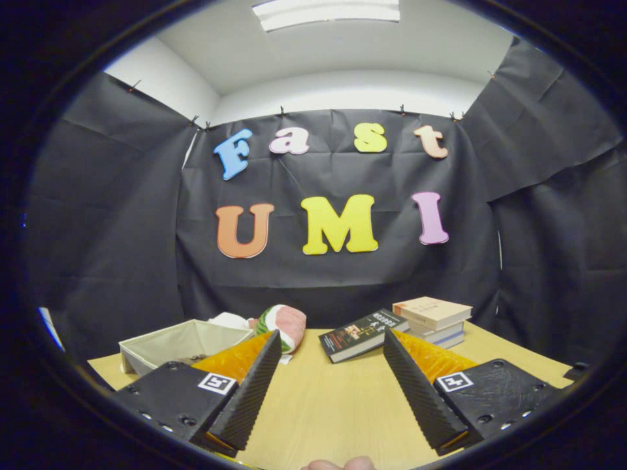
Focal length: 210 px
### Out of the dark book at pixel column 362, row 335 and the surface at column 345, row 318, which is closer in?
dark book at pixel column 362, row 335

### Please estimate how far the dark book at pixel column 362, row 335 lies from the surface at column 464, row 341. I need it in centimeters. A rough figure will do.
34

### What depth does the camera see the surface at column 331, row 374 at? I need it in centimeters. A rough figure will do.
43

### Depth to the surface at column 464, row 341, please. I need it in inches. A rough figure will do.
18

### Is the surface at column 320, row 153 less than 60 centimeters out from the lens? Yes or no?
No.

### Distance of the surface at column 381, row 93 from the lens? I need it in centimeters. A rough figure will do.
119

